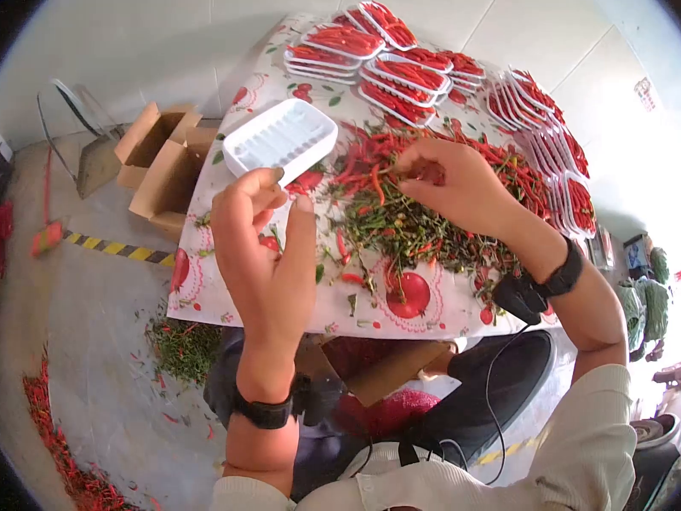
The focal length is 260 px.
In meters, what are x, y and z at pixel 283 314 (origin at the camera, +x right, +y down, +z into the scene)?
(-0.037, 0.038, 0.166)

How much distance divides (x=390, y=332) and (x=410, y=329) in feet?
0.091

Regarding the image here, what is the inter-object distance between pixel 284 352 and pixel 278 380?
3.1cm

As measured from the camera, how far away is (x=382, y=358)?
2.110 ft

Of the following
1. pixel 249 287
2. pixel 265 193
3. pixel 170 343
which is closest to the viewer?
pixel 249 287

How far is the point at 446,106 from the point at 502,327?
0.427m

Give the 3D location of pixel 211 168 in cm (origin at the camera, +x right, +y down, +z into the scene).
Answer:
(-17.3, -11.6, 30.4)

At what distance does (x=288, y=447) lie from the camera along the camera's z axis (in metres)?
0.227

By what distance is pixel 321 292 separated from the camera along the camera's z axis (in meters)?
0.291

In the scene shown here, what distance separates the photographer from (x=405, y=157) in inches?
9.37

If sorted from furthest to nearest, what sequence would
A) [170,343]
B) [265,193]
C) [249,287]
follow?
[170,343], [265,193], [249,287]

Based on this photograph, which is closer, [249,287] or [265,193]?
[249,287]

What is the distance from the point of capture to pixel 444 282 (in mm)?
327

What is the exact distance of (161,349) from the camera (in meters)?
0.628

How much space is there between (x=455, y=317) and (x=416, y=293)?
2.65 inches

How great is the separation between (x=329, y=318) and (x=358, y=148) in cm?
22.6

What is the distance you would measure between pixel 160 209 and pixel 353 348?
0.674 m

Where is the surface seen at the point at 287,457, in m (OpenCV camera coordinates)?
(-0.064, 0.233, 0.229)

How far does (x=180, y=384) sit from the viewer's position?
610 mm

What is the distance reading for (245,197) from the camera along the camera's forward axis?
15.9 cm

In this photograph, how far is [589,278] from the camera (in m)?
0.162

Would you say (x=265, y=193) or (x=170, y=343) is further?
(x=170, y=343)
